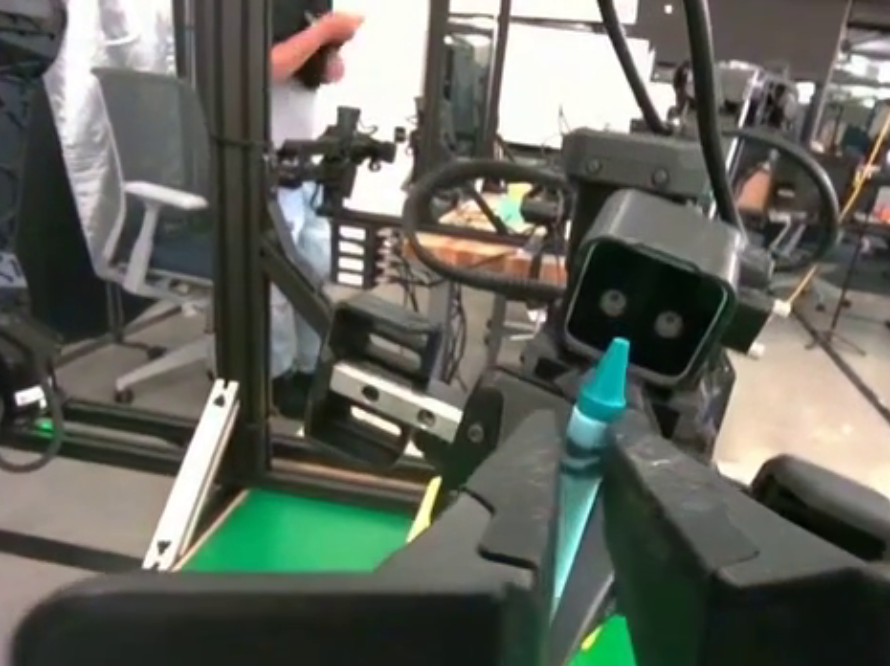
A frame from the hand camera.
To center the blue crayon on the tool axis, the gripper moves 0 cm right and 1 cm up.
